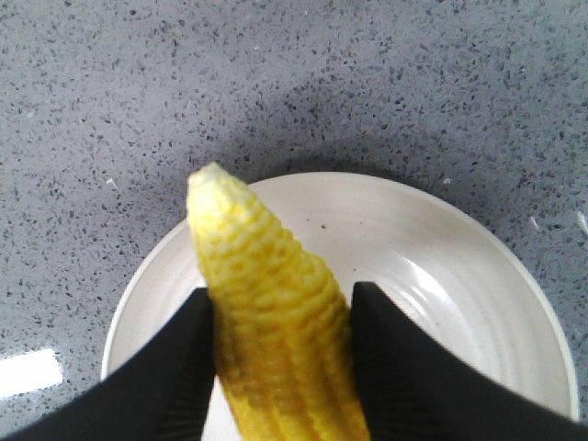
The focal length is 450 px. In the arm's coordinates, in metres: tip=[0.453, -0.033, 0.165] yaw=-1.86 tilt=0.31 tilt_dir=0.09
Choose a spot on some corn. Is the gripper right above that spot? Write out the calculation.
Corn: at (282, 328)
Where the gripper would land: (284, 314)
Error right in the picture ≈ 0.000 m
Error up in the picture ≈ 0.002 m
Picture right, in the arm's axes = (cos(yaw), sin(yaw)) = (cos(-1.86), sin(-1.86)) = (-0.285, -0.958)
Picture up, in the arm's axes = (-sin(yaw), cos(yaw)) = (0.958, -0.285)
Move = error right × picture right + error up × picture up = 0.000 × (-0.285, -0.958) + 0.002 × (0.958, -0.285) = (0.002, -0.001) m
New position = tip + move = (0.453, -0.033) + (0.002, -0.001) = (0.455, -0.034) m
Distance to move = √(0.002² + (-0.001)²) = 0.002 m
Lined up (within 0.02 m)? 0.002 < 0.02, so yes
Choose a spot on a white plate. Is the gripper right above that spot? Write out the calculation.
White plate: at (378, 230)
Where the gripper would land: (284, 314)
Error right in the picture ≈ 0.032 m
Error up in the picture ≈ 0.011 m
Picture right, in the arm's axes = (cos(yaw), sin(yaw)) = (cos(-1.86), sin(-1.86)) = (-0.285, -0.958)
Picture up, in the arm's axes = (-sin(yaw), cos(yaw)) = (0.958, -0.285)
Move = error right × picture right + error up × picture up = 0.032 × (-0.285, -0.958) + 0.011 × (0.958, -0.285) = (0.001, -0.034) m
New position = tip + move = (0.453, -0.033) + (0.001, -0.034) = (0.454, -0.067) m
Distance to move = √(0.001² + (-0.034)²) = 0.034 m
Lined up (within 0.02 m)? 0.034 ≥ 0.02, so no
